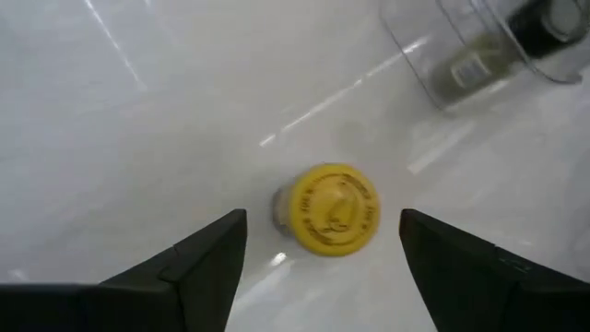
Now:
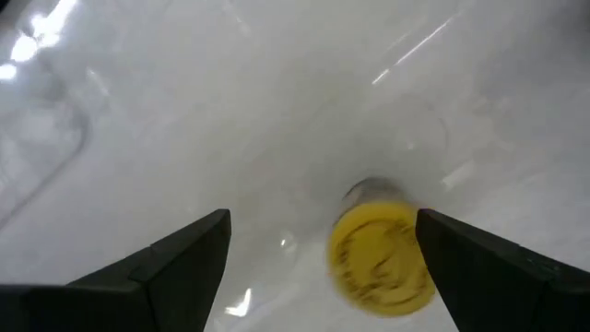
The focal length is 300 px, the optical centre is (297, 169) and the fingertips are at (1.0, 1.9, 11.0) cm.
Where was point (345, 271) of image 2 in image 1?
[305, 218]
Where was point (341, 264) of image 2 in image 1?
[302, 211]
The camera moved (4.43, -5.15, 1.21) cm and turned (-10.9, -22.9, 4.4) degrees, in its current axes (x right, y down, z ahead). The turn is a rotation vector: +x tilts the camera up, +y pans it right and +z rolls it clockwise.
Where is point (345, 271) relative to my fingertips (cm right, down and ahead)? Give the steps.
Same point in image 1: (305, 218)
Lens distortion: small
With the camera's turn undone = (305, 218) rotated by (10.9, 22.9, -4.4) degrees = (434, 156)
Parallax in y = 156 − 271 = -115 px
Pixels from centre = 156 − 169 = -13 px
Depth = (focal length × move down − pixels from centre × move ahead) ÷ parallax = (300 × (-5.15) − (-13) × 1.21) ÷ (-115) = (-1545 − (-15.73)) ÷ (-115) = -1529.27 ÷ (-115) = 13.3 cm
Right of the camera = (x − centre x) × depth ÷ focal length = (345 − 297) × 13.3 ÷ 300 = 2.1 cm
Down from the camera = (y − centre y) × depth ÷ focal length = (271 − 169) × 13.3 ÷ 300 = 4.5 cm
Offset = (right, down, depth) − fingertips = (2.1, 4.5, 13.3) − (1.0, 1.9, 11.0) = (1.1, 2.6, 2.3) cm
Between the fingers? no
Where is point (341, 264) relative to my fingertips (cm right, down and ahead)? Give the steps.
Same point in image 1: (302, 211)
Lens distortion: small
With the camera's turn undone = (302, 211) rotated by (10.9, 22.9, -4.4) degrees = (431, 149)
Parallax in y = 149 − 264 = -115 px
Pixels from centre = 149 − 169 = -20 px
Depth = (focal length × move down − pixels from centre × move ahead) ÷ parallax = (300 × (-5.15) − (-20) × 1.21) ÷ (-115) = (-1545 − (-24.2)) ÷ (-115) = -1520.8 ÷ (-115) = 13.2 cm
Right of the camera = (x − centre x) × depth ÷ focal length = (341 − 297) × 13.2 ÷ 300 = 1.9 cm
Down from the camera = (y − centre y) × depth ÷ focal length = (264 − 169) × 13.2 ÷ 300 = 4.2 cm
Offset = (right, down, depth) − fingertips = (1.9, 4.2, 13.2) − (1.0, 1.9, 11.0) = (0.9, 2.3, 2.2) cm
Between the fingers? no
